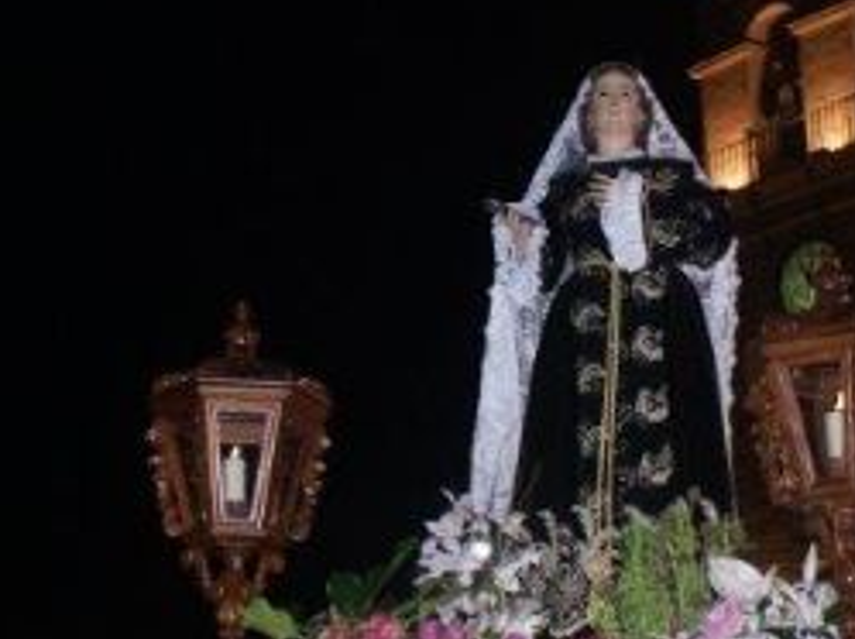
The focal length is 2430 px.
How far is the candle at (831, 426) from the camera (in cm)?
882.0
